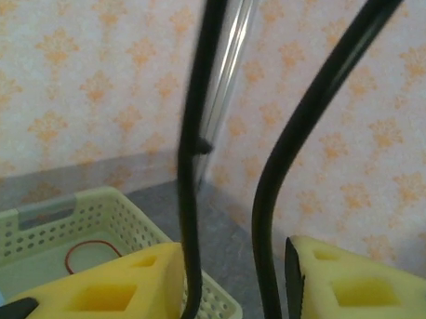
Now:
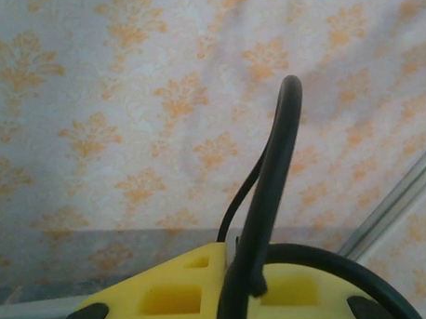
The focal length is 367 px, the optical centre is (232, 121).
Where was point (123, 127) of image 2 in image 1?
out of view
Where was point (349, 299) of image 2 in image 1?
on the gripper
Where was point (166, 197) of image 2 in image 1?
out of view
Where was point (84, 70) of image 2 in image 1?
out of view
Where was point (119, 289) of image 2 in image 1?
on the gripper
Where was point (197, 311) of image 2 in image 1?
on the gripper
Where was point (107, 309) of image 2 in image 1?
on the gripper
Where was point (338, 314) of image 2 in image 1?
on the gripper
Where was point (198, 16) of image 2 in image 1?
out of view
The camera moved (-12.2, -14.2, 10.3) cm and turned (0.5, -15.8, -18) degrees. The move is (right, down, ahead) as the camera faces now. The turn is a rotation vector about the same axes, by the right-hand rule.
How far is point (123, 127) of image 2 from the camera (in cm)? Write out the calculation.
Match in image 1: out of view, so can't triangulate
Estimated depth ≈ 35.8 cm
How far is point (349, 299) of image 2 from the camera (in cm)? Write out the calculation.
Match in image 1: it moves with the camera, so can't triangulate
Estimated depth ≈ 6.3 cm
